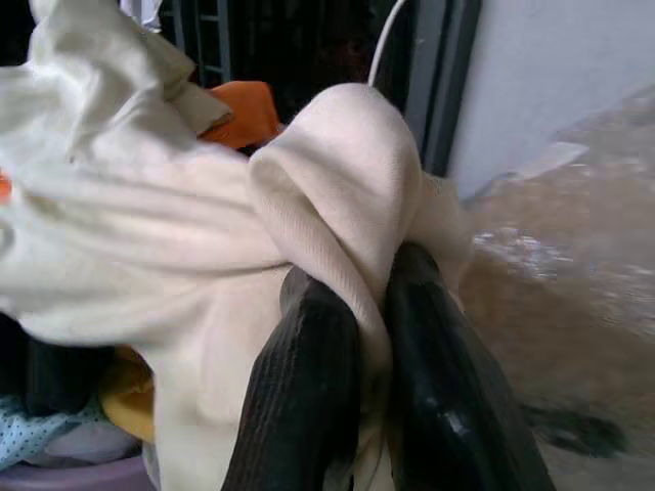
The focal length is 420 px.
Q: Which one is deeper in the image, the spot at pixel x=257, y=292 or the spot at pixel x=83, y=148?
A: the spot at pixel x=83, y=148
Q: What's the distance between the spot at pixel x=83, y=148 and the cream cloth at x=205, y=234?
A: approximately 8.1 cm
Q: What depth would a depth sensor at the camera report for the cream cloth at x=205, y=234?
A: approximately 11.8 cm
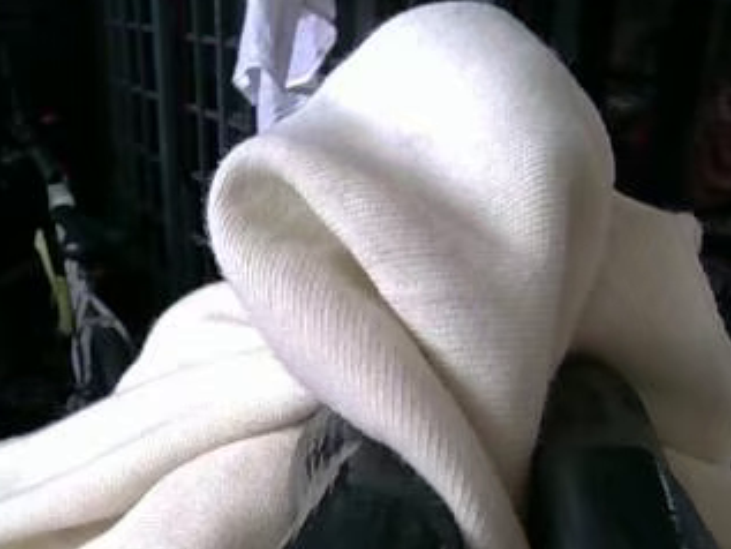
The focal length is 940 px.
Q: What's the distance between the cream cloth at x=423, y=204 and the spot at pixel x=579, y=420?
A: approximately 2.1 cm
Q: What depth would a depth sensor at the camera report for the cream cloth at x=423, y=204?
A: approximately 7.7 cm
